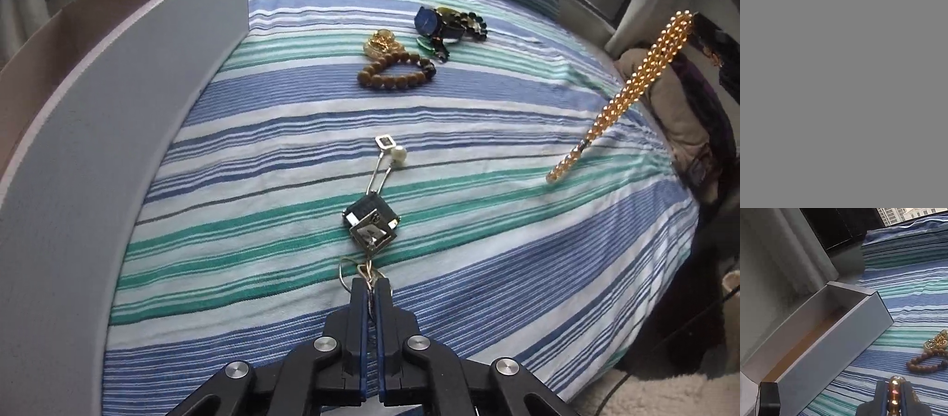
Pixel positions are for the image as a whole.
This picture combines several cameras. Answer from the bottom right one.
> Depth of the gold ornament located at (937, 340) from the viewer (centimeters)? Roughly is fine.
35 cm
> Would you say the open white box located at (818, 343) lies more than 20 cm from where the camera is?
yes
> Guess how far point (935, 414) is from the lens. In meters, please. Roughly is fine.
0.25 m
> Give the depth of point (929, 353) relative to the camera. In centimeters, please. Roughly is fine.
34 cm
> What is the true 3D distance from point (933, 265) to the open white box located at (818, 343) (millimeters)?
463 mm
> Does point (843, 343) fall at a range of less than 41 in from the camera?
yes
